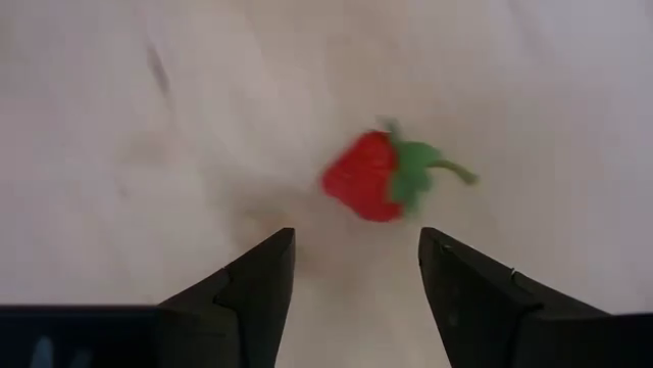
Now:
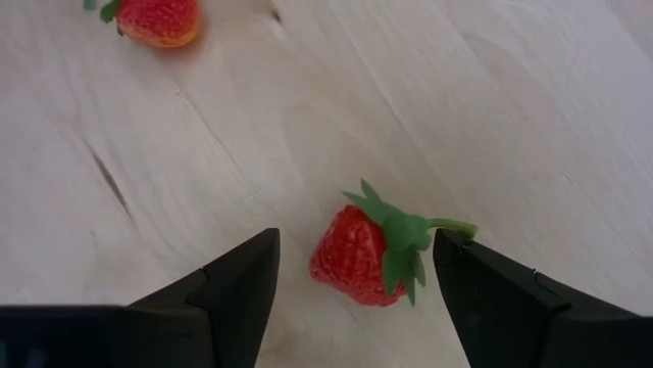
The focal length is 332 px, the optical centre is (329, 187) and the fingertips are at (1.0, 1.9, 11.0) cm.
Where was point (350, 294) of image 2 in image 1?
[354, 208]
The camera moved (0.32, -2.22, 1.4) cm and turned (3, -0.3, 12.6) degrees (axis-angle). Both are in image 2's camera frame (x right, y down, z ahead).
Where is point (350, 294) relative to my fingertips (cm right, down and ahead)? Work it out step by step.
Same point in image 1: (354, 208)
Lens distortion: small
Corrected for the turn = (354, 208) rotated by (-3, 0.3, -12.6) degrees = (362, 219)
Disparity in y = 219 - 294 = -75 px
Pixels from centre = 219 - 187 = 32 px
Depth = (focal length · move down - pixels from centre · move ahead) / disparity = (332 · (-2.22) - 32 · 1.4) / (-75) = (-737.04 - 44.8) / (-75) = -781.84 / (-75) = 10.4 cm
Right of the camera = (x - centre x) · depth / focal length = (350 - 329) · 10.4 / 332 = 0.7 cm
Down from the camera = (y - centre y) · depth / focal length = (294 - 187) · 10.4 / 332 = 3.4 cm
Offset = (right, down, depth) - fingertips = (0.7, 3.4, 10.4) - (1.0, 1.9, 11.0) = (-0.3, 1.5, -0.6) cm
Between the fingers? maybe
